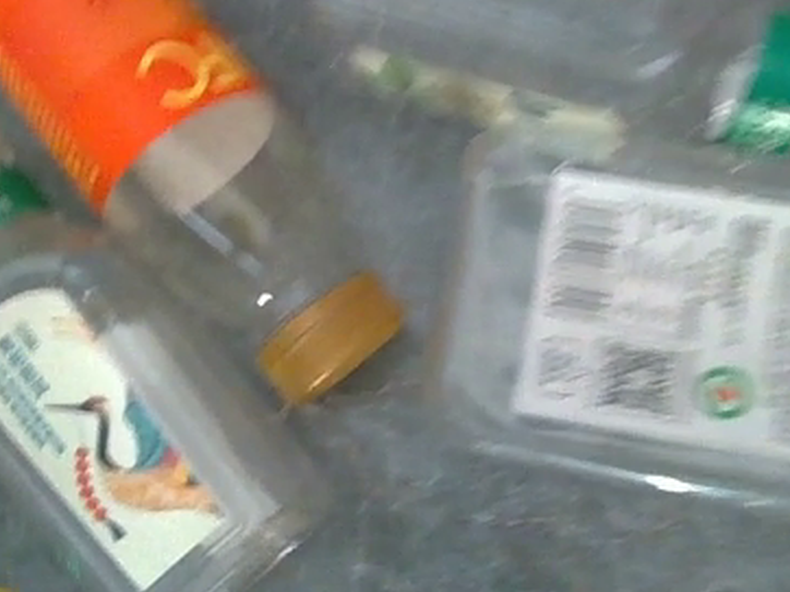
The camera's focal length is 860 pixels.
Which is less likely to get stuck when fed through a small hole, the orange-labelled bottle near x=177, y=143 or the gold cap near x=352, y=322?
the gold cap
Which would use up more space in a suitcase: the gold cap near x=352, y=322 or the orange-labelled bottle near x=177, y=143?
the orange-labelled bottle
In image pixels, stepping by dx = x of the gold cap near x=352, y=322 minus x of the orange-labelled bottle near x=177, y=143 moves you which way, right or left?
right
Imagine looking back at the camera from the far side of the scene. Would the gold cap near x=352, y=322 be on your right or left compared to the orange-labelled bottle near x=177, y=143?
left
